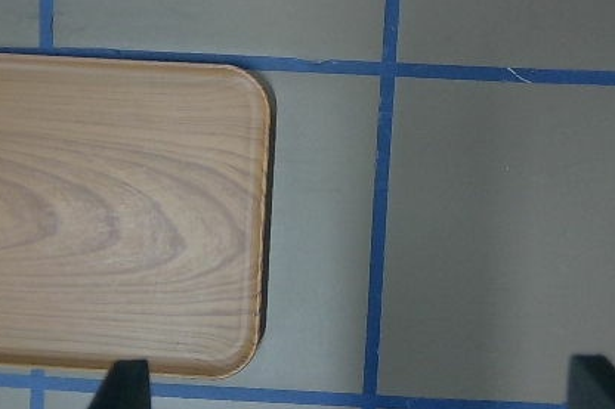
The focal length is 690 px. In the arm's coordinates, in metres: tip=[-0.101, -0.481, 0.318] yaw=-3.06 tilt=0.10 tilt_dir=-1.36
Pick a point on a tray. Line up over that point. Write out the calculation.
Tray: pixel (42, 208)
Going straight down, the gripper lands at: (329, 202)
Gap right in the picture: about -0.208 m
Gap up in the picture: about 0.000 m
Picture right, in the arm's axes = (cos(yaw), sin(yaw)) = (cos(-3.06), sin(-3.06)) = (-0.997, -0.082)
Picture up, in the arm's axes = (-sin(yaw), cos(yaw)) = (0.082, -0.997)
Move = gap right * picture right + gap up * picture up = -0.208 * (-0.997, -0.082) + 0.000 * (0.082, -0.997) = (0.207, 0.017) m
Goal = tip + move = (-0.101, -0.481) + (0.207, 0.017) = (0.106, -0.464) m
Distance to move = sqrt(0.207^2 + 0.017^2) = 0.208 m
Lined up already (within 0.02 m)? 0.208 >= 0.02, so no
